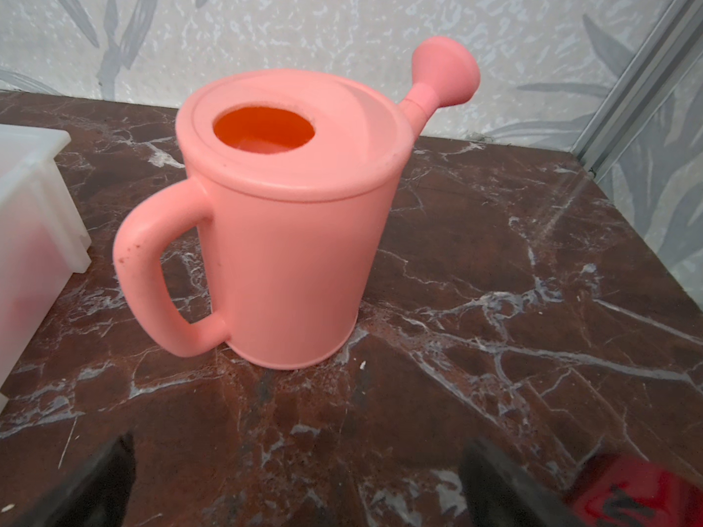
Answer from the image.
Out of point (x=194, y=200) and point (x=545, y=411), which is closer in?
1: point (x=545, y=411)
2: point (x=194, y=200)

2

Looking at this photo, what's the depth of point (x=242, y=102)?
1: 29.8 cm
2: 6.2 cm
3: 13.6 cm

3

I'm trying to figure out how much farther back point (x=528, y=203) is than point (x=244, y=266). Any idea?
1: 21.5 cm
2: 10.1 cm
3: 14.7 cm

1

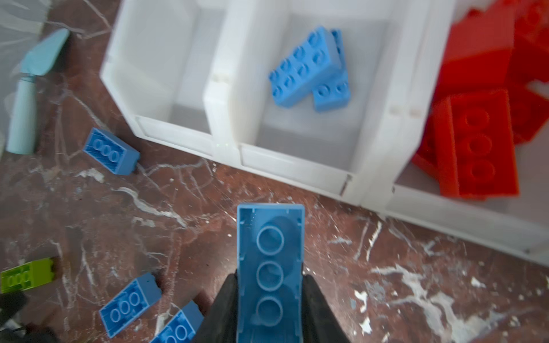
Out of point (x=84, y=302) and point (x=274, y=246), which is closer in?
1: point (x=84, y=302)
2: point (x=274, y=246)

2

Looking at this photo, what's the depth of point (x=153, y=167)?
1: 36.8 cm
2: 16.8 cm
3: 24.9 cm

3

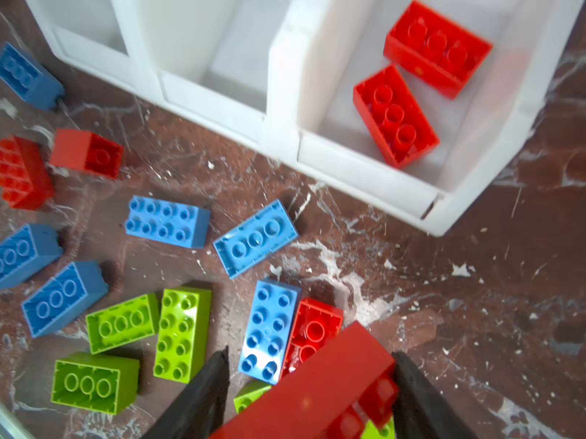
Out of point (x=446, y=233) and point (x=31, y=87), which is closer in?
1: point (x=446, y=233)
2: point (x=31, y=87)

1

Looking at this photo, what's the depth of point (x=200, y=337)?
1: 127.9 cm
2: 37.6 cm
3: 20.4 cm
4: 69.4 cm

3

